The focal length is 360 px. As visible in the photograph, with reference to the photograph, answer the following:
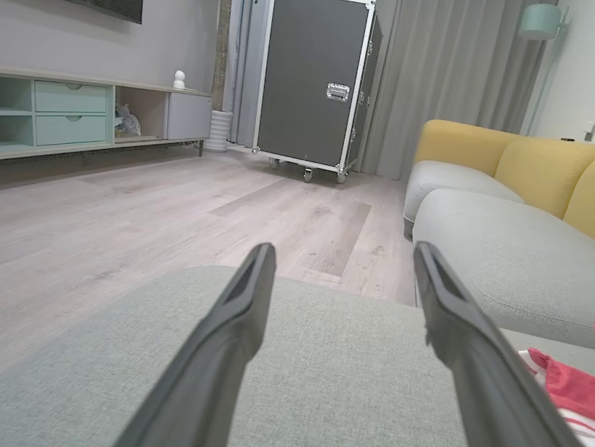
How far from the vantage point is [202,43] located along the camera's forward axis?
10.498 ft

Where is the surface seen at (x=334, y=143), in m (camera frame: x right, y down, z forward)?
(0.270, -0.586, 2.589)

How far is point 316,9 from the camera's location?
2381mm

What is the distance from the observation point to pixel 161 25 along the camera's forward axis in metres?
2.690

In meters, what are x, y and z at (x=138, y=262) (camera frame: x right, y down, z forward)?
(-0.508, 0.126, 1.203)

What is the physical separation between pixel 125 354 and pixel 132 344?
0.49 inches

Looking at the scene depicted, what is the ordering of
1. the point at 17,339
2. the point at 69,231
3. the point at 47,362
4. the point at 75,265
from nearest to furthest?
the point at 47,362 < the point at 17,339 < the point at 75,265 < the point at 69,231

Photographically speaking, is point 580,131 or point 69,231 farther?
point 580,131

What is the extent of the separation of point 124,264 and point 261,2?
3.217 meters

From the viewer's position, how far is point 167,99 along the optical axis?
2.433 meters

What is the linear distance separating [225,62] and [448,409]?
332.7 cm

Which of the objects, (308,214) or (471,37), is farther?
(471,37)

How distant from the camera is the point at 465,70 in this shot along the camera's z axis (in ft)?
10.475

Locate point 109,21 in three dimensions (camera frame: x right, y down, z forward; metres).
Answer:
(-1.147, -1.237, 2.277)

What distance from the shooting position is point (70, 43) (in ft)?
6.831

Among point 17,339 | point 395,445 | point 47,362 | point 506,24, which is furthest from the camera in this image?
point 506,24

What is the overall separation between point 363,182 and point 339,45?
1162mm

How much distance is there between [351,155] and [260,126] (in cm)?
75.6

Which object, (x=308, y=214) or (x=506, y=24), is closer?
(x=308, y=214)

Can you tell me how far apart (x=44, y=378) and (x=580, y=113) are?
2828mm

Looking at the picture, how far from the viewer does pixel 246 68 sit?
12.134 feet

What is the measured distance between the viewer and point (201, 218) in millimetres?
1672

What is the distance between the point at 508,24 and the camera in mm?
3010
